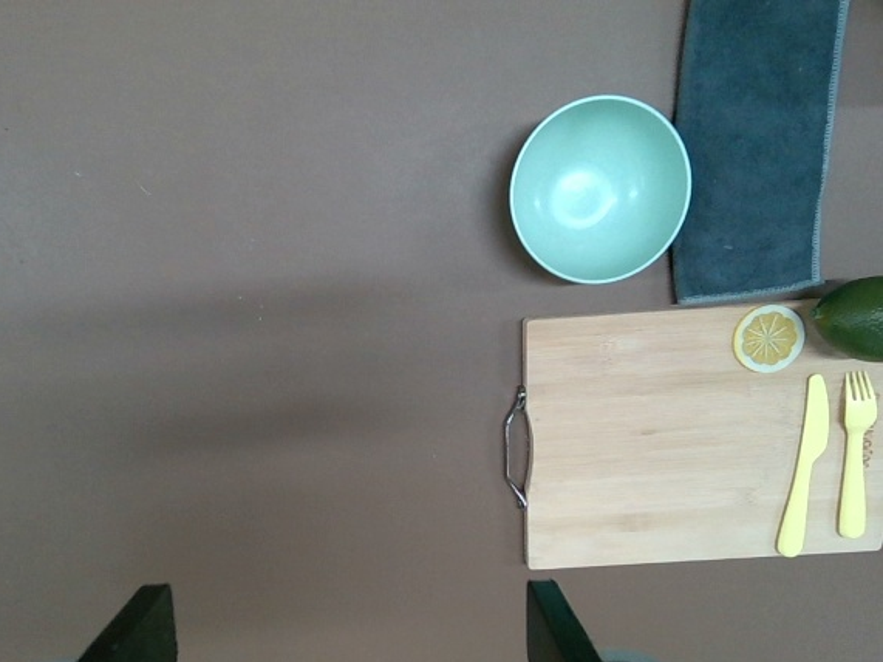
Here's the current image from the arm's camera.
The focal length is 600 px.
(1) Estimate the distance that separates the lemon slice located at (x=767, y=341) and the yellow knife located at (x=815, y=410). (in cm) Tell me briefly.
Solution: The lemon slice located at (x=767, y=341) and the yellow knife located at (x=815, y=410) are 8.1 cm apart.
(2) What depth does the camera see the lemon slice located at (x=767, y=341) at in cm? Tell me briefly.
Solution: The lemon slice located at (x=767, y=341) appears at a camera distance of 50.2 cm.
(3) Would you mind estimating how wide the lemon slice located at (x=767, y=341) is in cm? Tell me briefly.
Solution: The physical width of the lemon slice located at (x=767, y=341) comes out to 6.0 cm.
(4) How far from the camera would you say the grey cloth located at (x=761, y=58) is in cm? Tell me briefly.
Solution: The distance from the camera to the grey cloth located at (x=761, y=58) is 45.8 cm.
